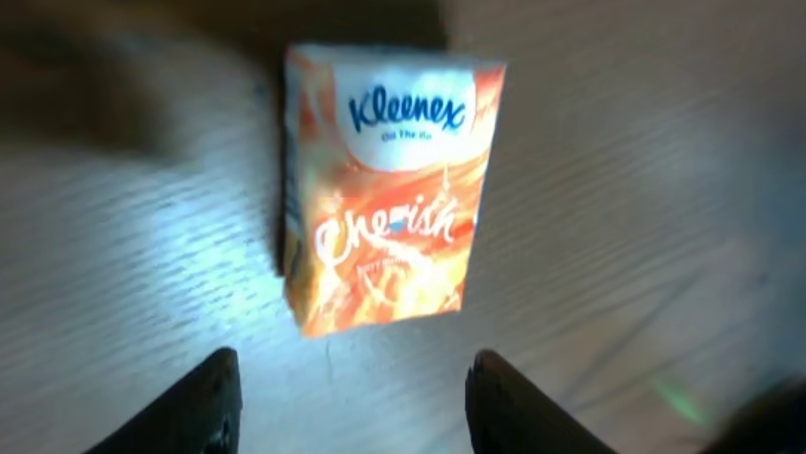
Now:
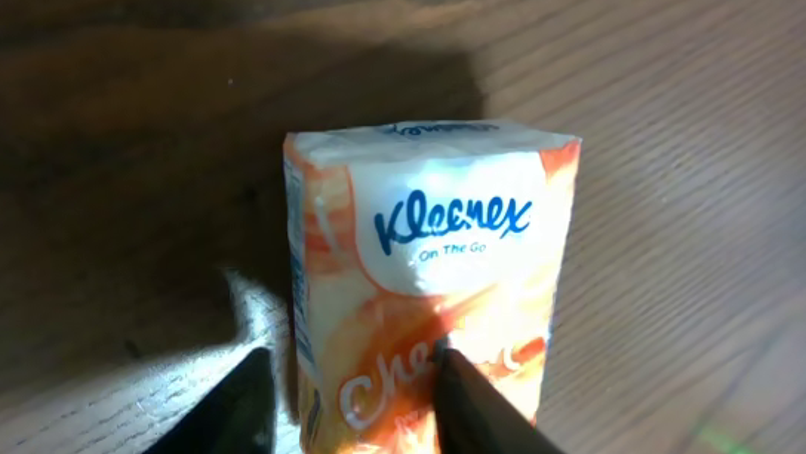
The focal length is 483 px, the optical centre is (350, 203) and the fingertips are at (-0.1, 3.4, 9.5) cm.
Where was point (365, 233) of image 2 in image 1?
[342, 114]
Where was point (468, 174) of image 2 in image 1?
[418, 79]
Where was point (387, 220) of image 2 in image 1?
[358, 106]
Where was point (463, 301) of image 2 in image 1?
[414, 181]
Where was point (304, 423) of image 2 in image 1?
[287, 272]
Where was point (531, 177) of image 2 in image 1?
[464, 87]
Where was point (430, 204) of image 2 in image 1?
[389, 97]
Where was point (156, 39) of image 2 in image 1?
out of view
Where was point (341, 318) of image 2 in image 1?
[321, 176]
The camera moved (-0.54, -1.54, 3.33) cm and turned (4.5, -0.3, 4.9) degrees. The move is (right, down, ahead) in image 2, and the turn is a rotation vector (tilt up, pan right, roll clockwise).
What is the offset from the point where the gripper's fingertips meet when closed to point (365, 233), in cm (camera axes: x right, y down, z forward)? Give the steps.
In image 1: (342, 114)
Lens distortion: small
Corrected for the turn = (342, 114) rotated by (-4.5, 0.3, -4.9) degrees = (339, 154)
Parallax in y = 154 − 233 = -79 px
Pixels from centre = 154 − 203 = -49 px
Depth = (focal length × move down − pixels from centre × move ahead) / parallax = (483 × (-1.54) − (-49) × 3.33) / (-79) = (-743.82 − (-163.17)) / (-79) = -580.65 / (-79) = 7.3 cm
Right of the camera = (x − centre x) × depth / focal length = (365 − 350) × 7.3 / 483 = 0.2 cm
Down from the camera = (y − centre y) × depth / focal length = (233 − 203) × 7.3 / 483 = 0.5 cm
Offset = (right, down, depth) − fingertips = (0.2, 0.5, 7.3) − (-0.1, 3.4, 9.5) = (0.3, -2.9, -2.2) cm
Between the fingers? no
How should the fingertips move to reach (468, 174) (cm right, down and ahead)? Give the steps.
In image 1: (418, 79)
Lens distortion: small
Corrected for the turn = (418, 79) rotated by (-4.5, 0.3, -4.9) degrees = (410, 113)
Parallax in y = 113 − 174 = -61 px
Pixels from centre = 113 − 203 = -90 px
Depth = (focal length × move down − pixels from centre × move ahead) / parallax = (483 × (-1.54) − (-90) × 3.33) / (-61) = (-743.82 − (-299.7)) / (-61) = -444.12 / (-61) = 7.3 cm
Right of the camera = (x − centre x) × depth / focal length = (468 − 350) × 7.3 / 483 = 1.8 cm
Down from the camera = (y − centre y) × depth / focal length = (174 − 203) × 7.3 / 483 = -0.4 cm
Offset = (right, down, depth) − fingertips = (1.8, -0.4, 7.3) − (-0.1, 3.4, 9.5) = (1.9, -3.8, -2.2) cm
Between the fingers? no
